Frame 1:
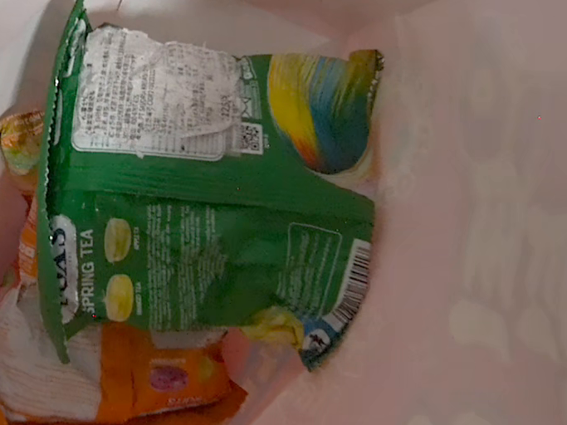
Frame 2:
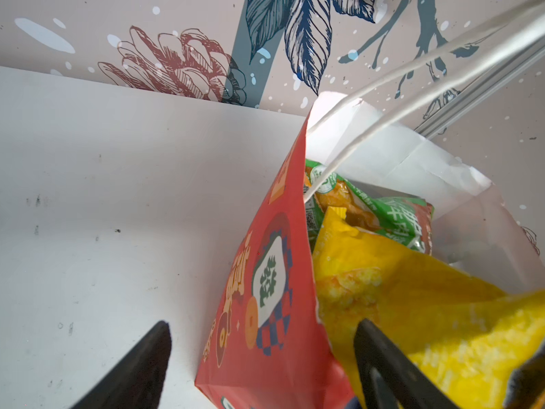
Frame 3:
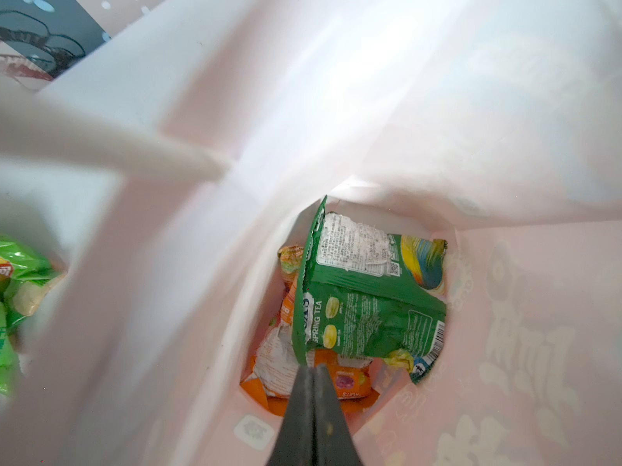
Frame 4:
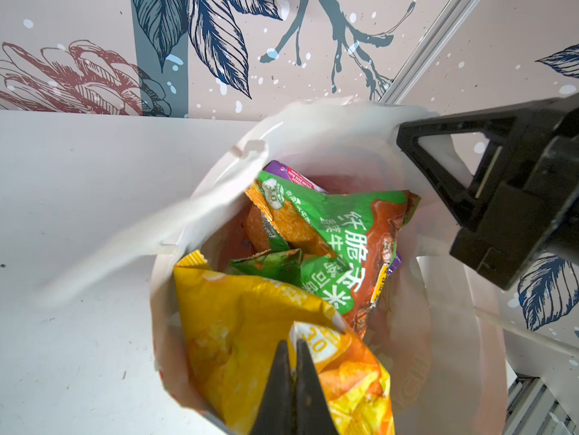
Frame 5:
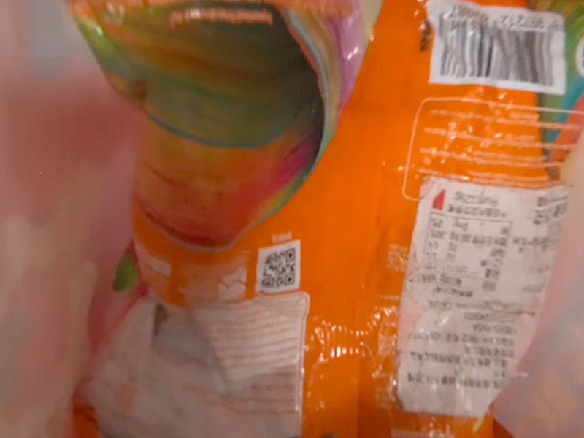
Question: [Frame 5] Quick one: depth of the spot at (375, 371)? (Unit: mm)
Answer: 119

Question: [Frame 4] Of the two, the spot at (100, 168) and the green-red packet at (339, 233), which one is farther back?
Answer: spot at (100, 168)

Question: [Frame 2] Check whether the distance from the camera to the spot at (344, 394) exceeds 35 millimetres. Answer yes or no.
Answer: Yes

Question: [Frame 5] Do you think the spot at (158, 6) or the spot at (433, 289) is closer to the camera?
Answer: spot at (158, 6)

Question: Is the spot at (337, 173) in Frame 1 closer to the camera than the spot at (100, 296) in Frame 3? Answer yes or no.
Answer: Yes

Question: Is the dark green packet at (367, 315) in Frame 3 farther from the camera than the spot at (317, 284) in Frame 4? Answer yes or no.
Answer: Yes

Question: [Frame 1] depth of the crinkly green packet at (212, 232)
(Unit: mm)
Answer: 219

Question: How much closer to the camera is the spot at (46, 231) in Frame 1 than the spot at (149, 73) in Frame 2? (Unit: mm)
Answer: 209

